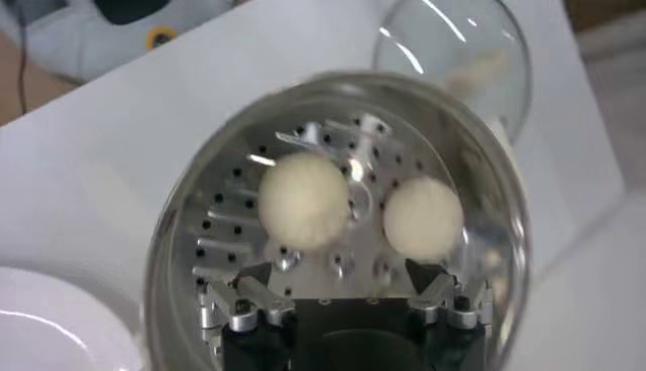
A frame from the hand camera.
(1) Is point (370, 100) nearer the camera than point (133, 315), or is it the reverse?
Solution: Point (370, 100).
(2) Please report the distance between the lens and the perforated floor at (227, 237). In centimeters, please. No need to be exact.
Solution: Around 27 centimeters.
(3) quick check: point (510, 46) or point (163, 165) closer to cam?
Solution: Point (163, 165).
